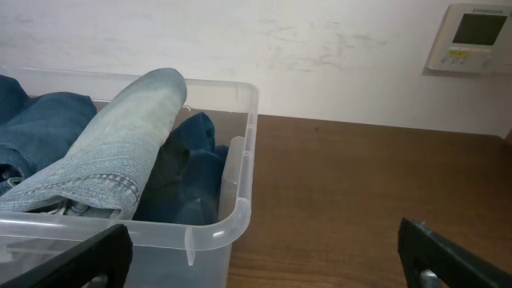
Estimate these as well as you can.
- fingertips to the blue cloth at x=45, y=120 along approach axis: 21.3 cm
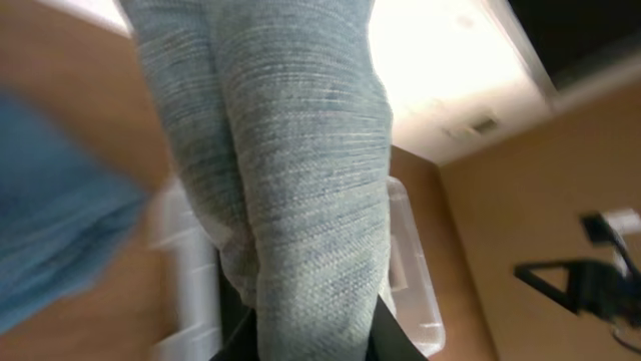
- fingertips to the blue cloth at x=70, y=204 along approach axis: 21.5 cm
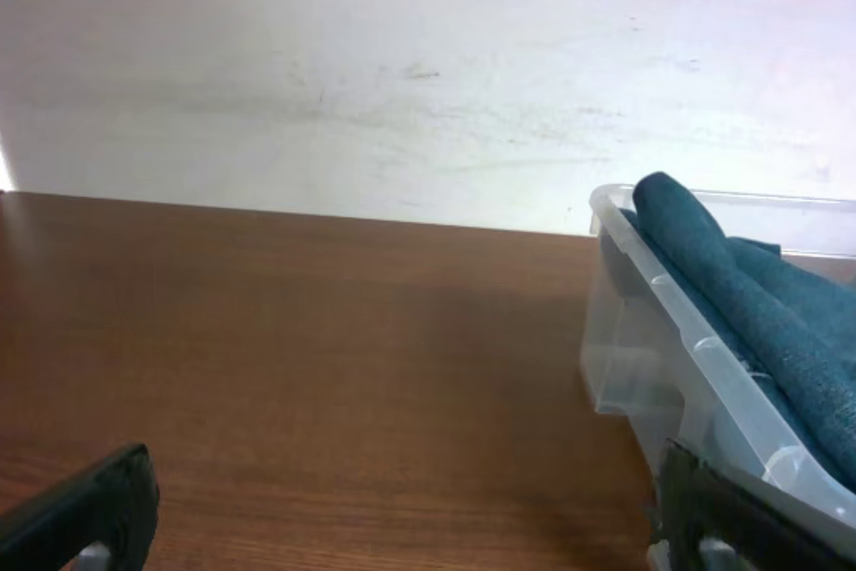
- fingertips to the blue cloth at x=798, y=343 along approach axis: 9.4 cm
